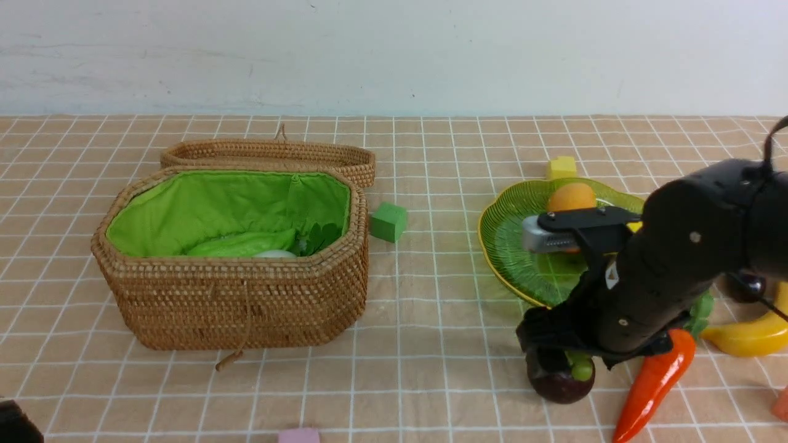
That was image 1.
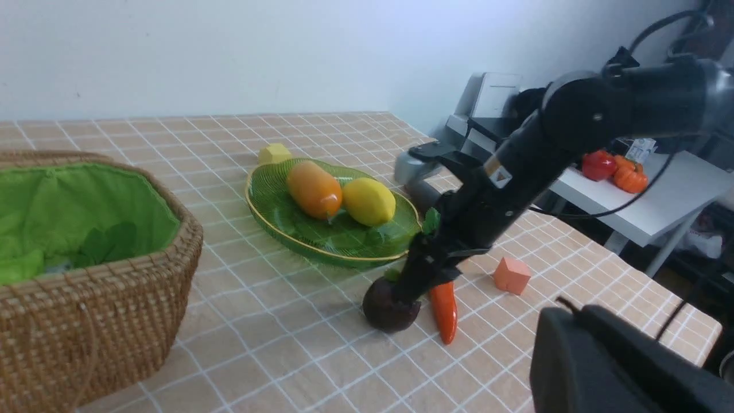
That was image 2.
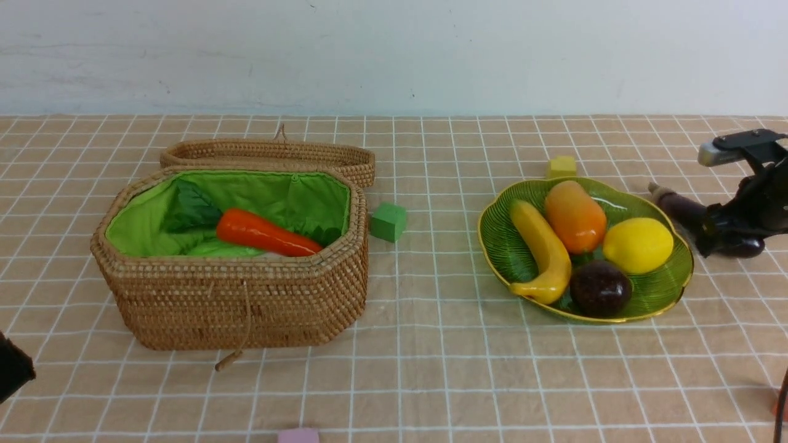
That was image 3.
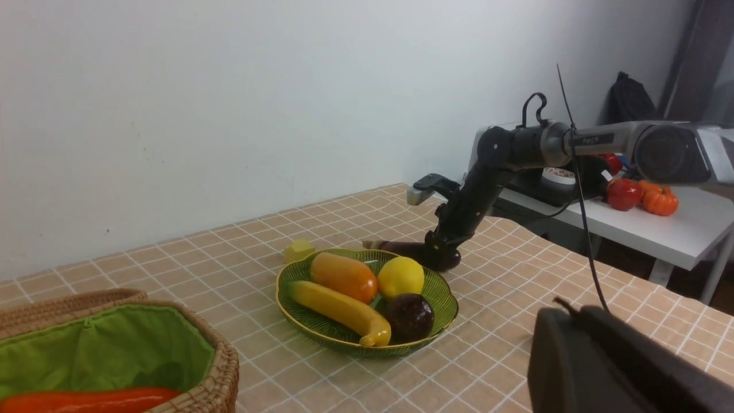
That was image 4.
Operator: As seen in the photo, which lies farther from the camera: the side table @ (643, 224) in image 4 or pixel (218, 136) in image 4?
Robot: Farther: the side table @ (643, 224) in image 4
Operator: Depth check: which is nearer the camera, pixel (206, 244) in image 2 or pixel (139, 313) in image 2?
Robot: Looks like pixel (139, 313) in image 2.
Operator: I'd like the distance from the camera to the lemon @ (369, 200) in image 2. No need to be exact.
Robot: About 70 centimeters.
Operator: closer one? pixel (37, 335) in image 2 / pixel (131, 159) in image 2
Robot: The closer one is pixel (37, 335) in image 2.
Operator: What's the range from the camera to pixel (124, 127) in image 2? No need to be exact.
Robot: Roughly 81 centimeters from the viewpoint.
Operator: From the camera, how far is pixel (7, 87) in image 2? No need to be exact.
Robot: About 69 centimeters.
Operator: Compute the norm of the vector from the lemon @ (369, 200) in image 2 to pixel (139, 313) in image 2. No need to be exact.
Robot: 37 centimeters or so.
